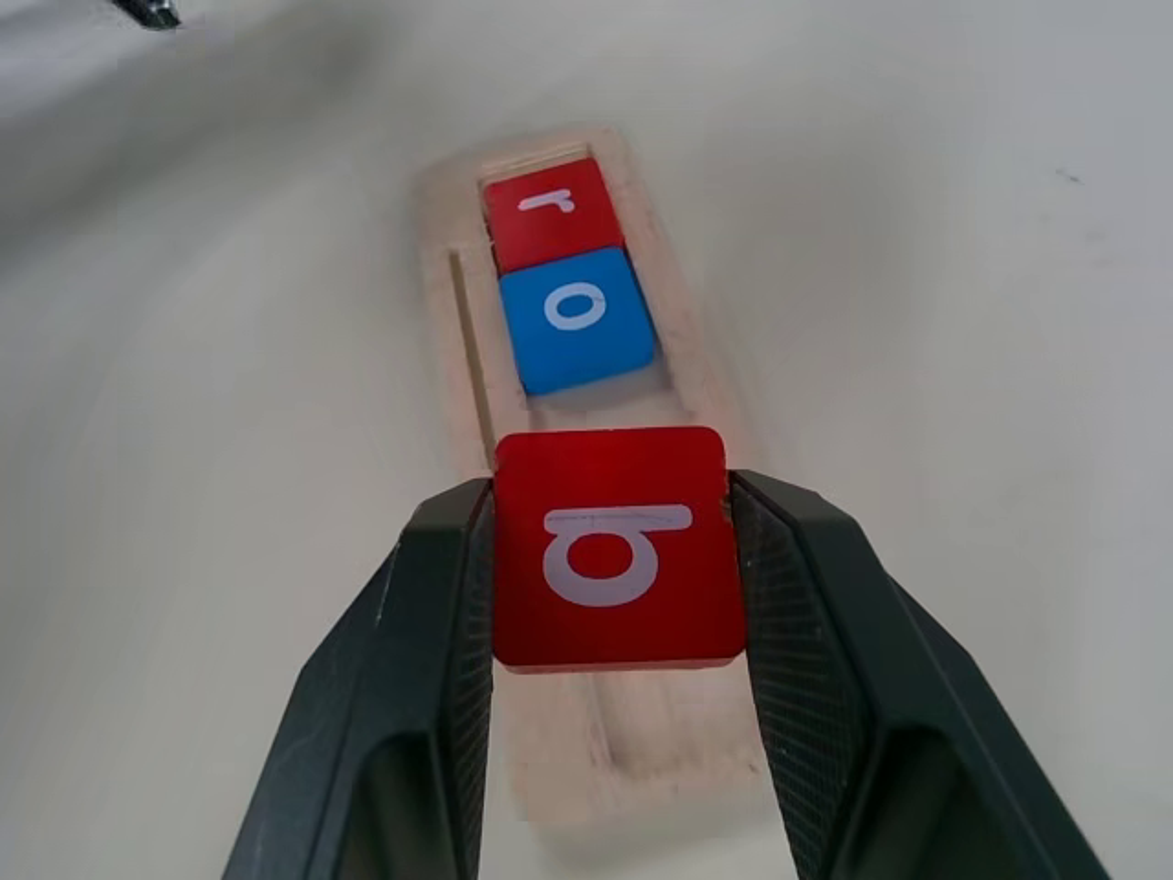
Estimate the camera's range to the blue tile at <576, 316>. 17.1 centimetres
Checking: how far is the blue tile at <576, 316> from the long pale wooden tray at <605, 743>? 9.3 centimetres
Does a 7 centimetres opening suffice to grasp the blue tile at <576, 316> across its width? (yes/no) yes
